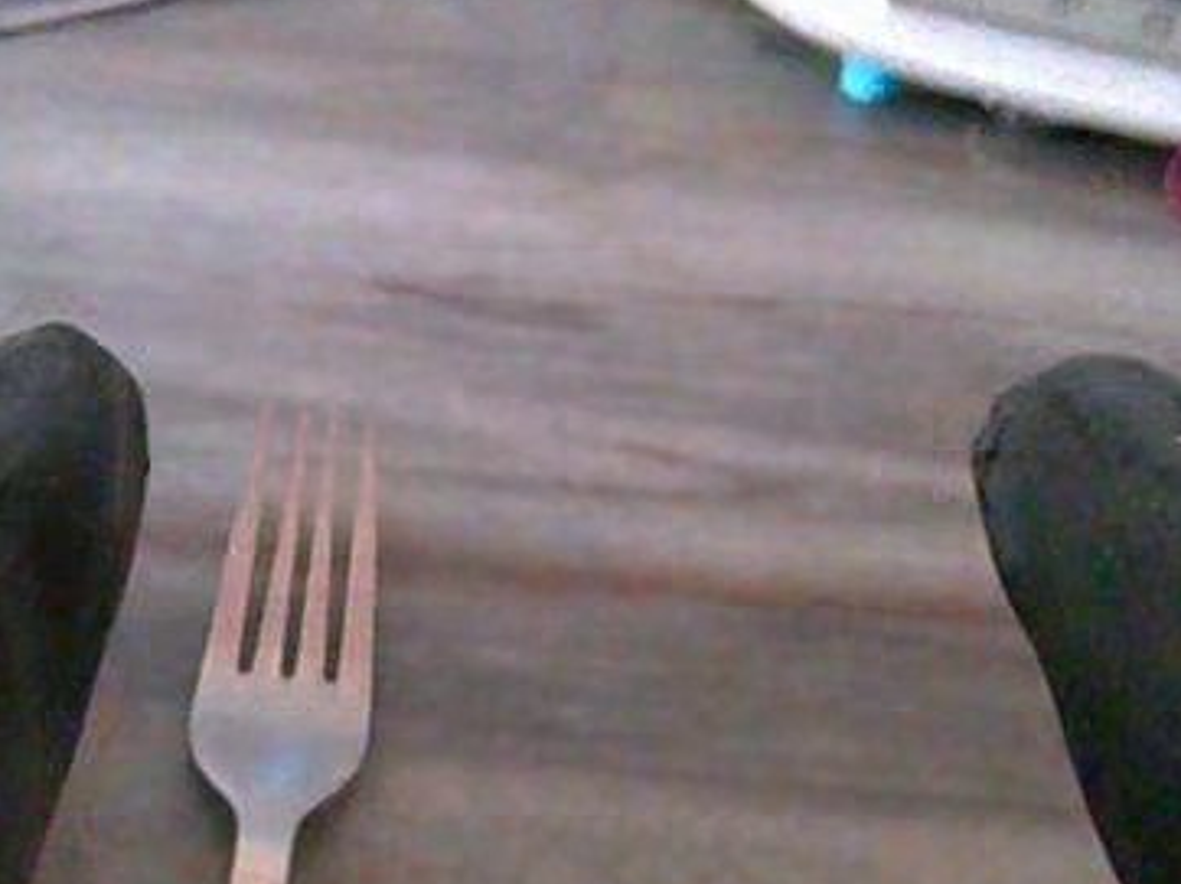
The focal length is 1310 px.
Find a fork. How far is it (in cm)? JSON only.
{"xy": [275, 738], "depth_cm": 16.9}
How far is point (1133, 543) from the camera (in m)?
0.079
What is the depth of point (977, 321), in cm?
28.4
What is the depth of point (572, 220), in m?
0.292
